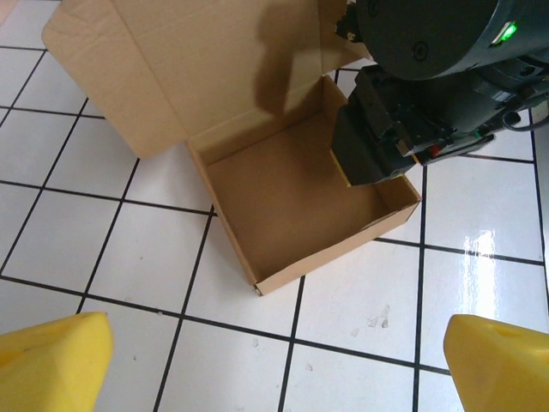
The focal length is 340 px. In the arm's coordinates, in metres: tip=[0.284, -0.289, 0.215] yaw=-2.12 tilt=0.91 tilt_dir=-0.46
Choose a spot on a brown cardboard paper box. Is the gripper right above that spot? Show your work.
Brown cardboard paper box: pixel (220, 76)
Spot straight below the gripper: (304, 356)
Error right in the picture ~ -0.056 m
Error up in the picture ~ 0.205 m
Picture right, in the arm's axes = (cos(yaw), sin(yaw)) = (cos(-2.12), sin(-2.12)) = (-0.522, -0.853)
Picture up, in the arm's axes = (-sin(yaw), cos(yaw)) = (0.853, -0.522)
Move = error right * picture right + error up * picture up = -0.056 * (-0.522, -0.853) + 0.205 * (0.853, -0.522) = (0.204, -0.059) m
Target = tip + move = (0.284, -0.289) + (0.204, -0.059) = (0.488, -0.348) m
Distance to move = sqrt(0.204**2 + (-0.059)**2) = 0.212 m
Lined up (within 0.02 m)? 0.212 >= 0.02, so no
